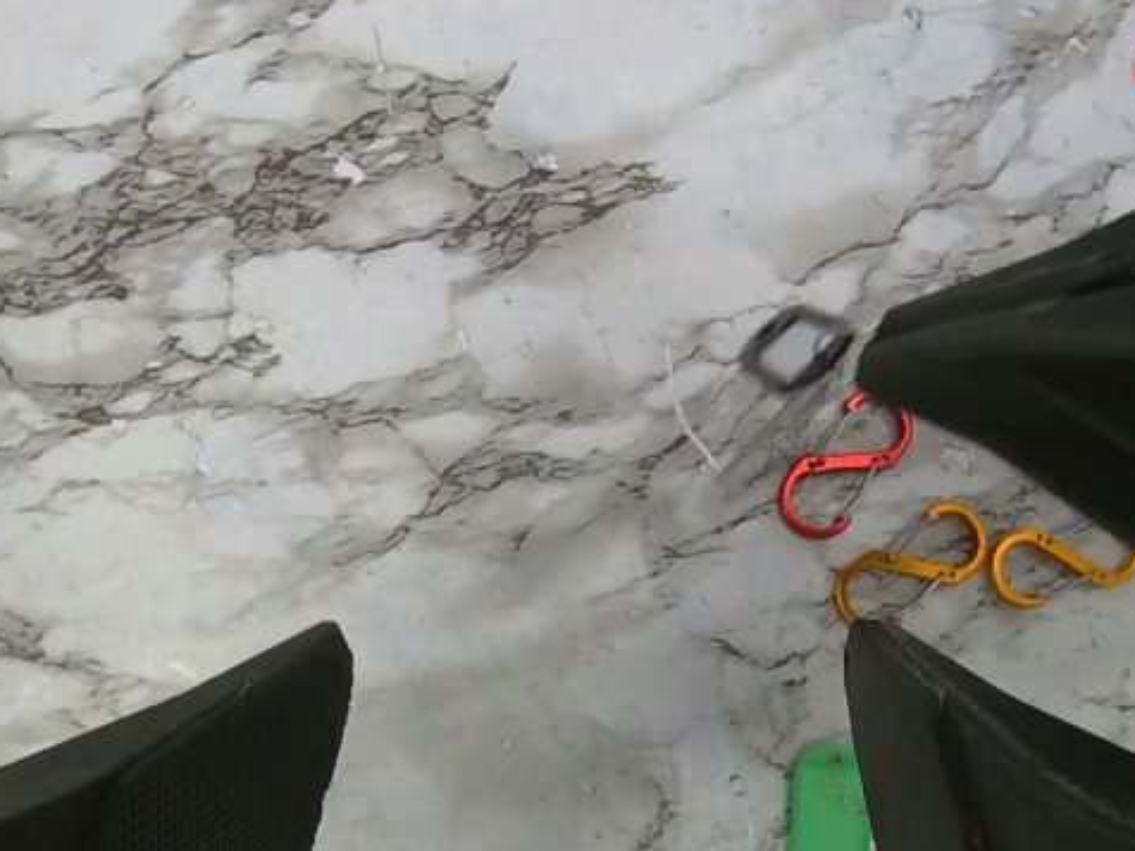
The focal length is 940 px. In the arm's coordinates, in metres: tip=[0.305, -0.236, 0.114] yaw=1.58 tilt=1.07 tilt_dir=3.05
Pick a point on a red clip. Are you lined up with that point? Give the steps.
Red clip: pixel (854, 461)
Spot straight below the gripper: (546, 668)
Error right in the picture ~ 0.087 m
Error up in the picture ~ 0.058 m
Picture right, in the arm's axes = (cos(yaw), sin(yaw)) = (cos(1.58), sin(1.58)) = (-0.009, 1.000)
Picture up, in the arm's axes = (-sin(yaw), cos(yaw)) = (-1.000, -0.009)
Move = error right * picture right + error up * picture up = 0.087 * (-0.009, 1.000) + 0.058 * (-1.000, -0.009) = (-0.059, 0.086) m
Goal = tip + move = (0.305, -0.236) + (-0.059, 0.086) = (0.246, -0.150) m
Distance to move = sqrt((-0.059)**2 + 0.086**2) = 0.104 m
Lined up (within 0.02 m)? 0.104 >= 0.02, so no
